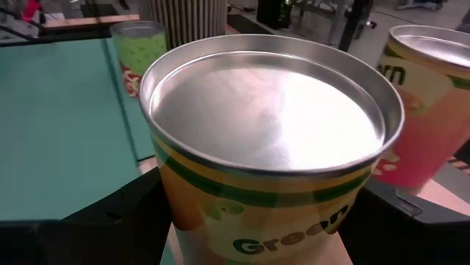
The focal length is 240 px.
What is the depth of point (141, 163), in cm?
18.3
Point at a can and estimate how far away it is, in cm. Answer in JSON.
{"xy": [424, 59], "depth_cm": 12.4}
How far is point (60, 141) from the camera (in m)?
0.26
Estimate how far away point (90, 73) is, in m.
0.36
